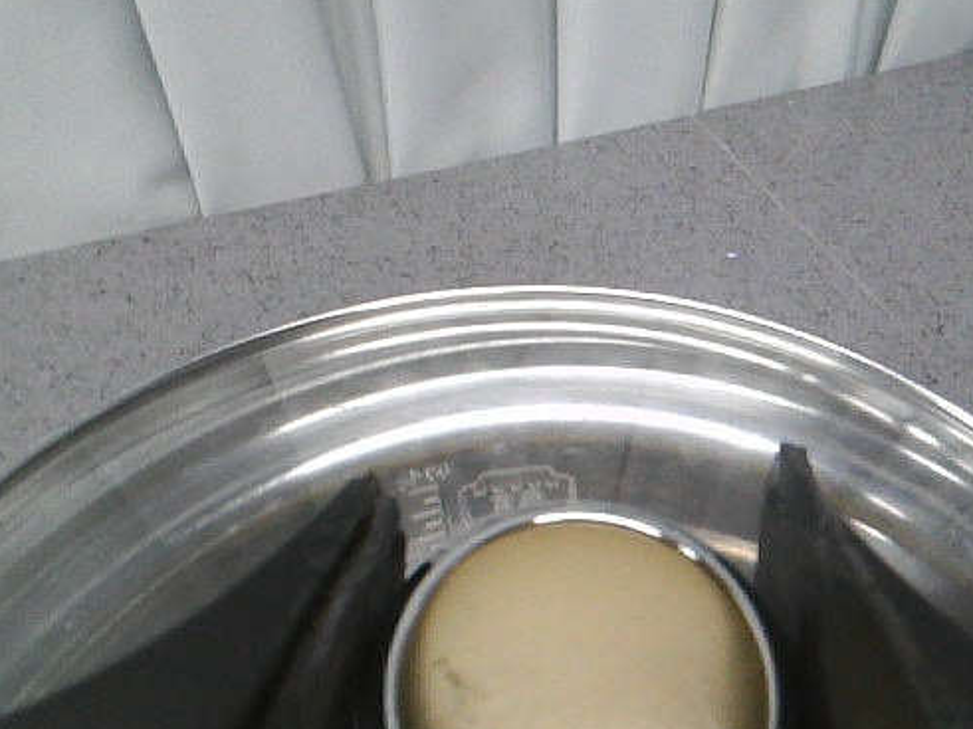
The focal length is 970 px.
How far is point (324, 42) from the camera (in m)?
0.446
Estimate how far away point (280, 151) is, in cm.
47.1
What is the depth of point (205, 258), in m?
0.455
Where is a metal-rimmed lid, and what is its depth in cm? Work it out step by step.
Pixel: (583, 666)
Edge pixels: (386, 711), (769, 655)
Size in pixels = √((769 - 386)² + (711 - 655)²) = 387 px
Real size ≈ 3.9 cm
Depth = focal length · real size / size in pixels = 970 · 3.9 / 387 = 9.8 cm
